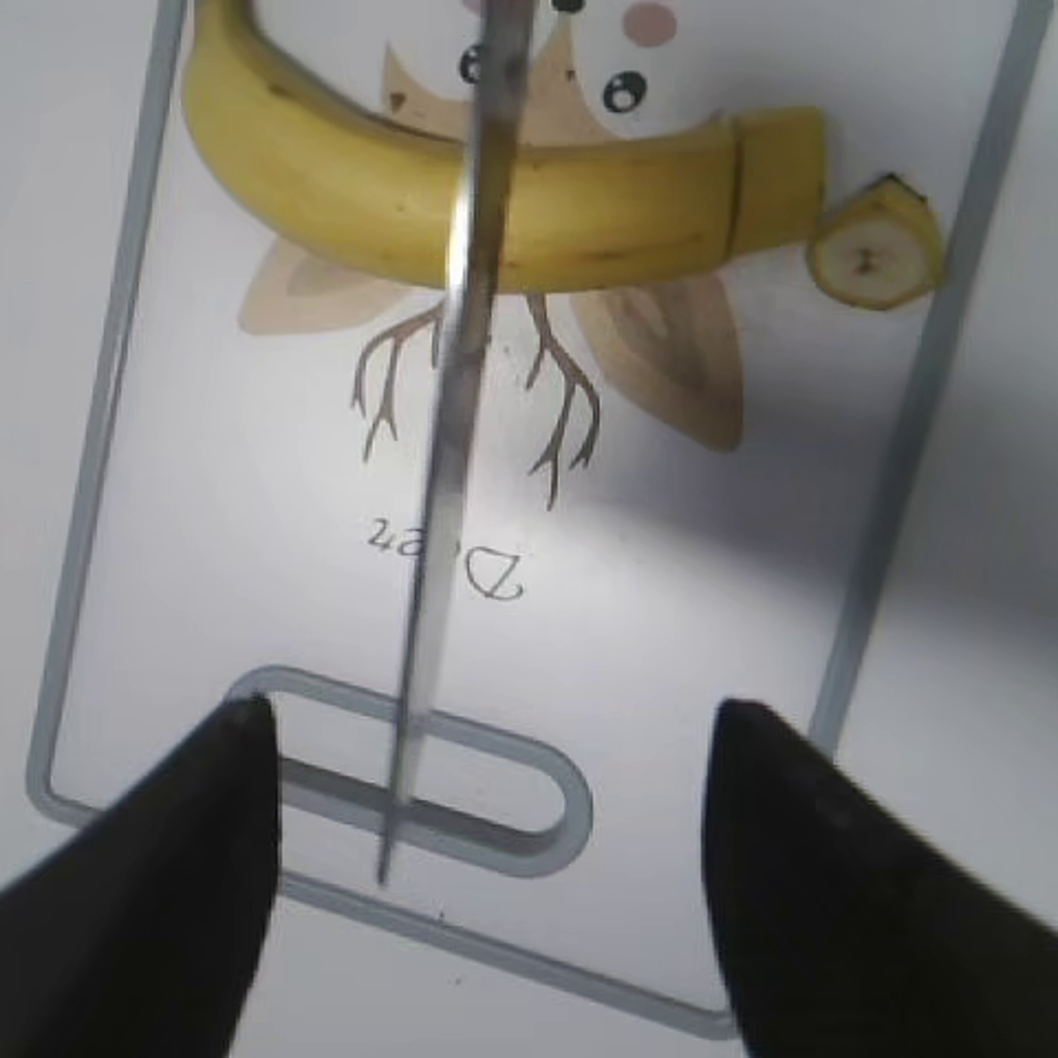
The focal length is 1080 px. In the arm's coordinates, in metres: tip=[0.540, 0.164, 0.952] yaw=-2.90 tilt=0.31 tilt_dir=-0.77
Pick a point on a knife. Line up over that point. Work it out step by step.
Knife: pixel (479, 208)
Spot straight below the gripper: (580, 547)
Gap right in the picture ≈ -0.022 m
Gap up in the picture ≈ 0.082 m
Picture right, in the arm's axes = (cos(yaw), sin(yaw)) = (cos(-2.90), sin(-2.90)) = (-0.971, -0.239)
Picture up, in the arm's axes = (-sin(yaw), cos(yaw)) = (0.239, -0.971)
Move = gap right * picture right + gap up * picture up = -0.022 * (-0.971, -0.239) + 0.082 * (0.239, -0.971) = (0.041, -0.074) m
Goal = tip + move = (0.540, 0.164) + (0.041, -0.074) = (0.581, 0.090) m
Length of the move = sqrt(0.041^2 + (-0.074)^2) = 0.085 m
Lined up to begin with (within 0.02 m)? 0.085 >= 0.02, so no
